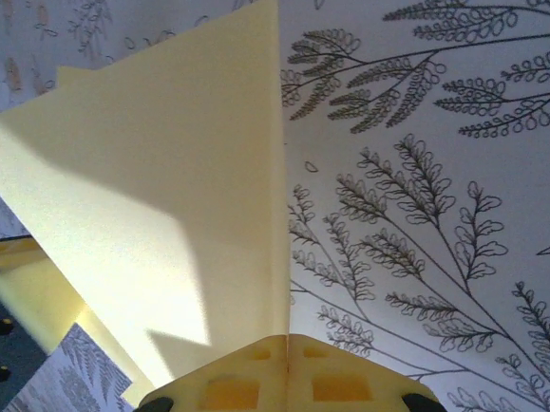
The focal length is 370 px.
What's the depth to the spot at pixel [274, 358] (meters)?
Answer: 0.076 meters.
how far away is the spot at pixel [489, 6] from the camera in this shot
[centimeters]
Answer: 7.0 centimeters.
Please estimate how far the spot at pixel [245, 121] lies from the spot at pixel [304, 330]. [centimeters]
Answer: 7.0 centimeters.
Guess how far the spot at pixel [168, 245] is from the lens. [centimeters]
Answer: 11.3 centimeters.
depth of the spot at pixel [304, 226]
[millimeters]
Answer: 111 millimeters.
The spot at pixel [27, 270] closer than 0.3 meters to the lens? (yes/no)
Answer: Yes.
